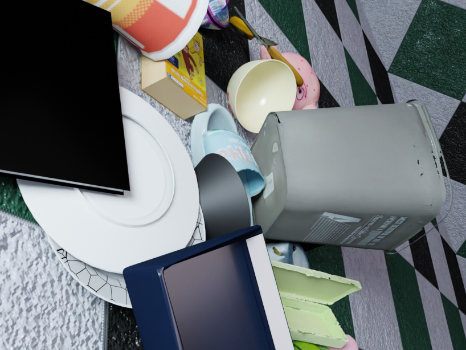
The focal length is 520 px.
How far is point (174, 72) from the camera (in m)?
0.682
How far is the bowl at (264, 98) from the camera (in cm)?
85.5
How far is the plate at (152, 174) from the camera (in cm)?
51.4
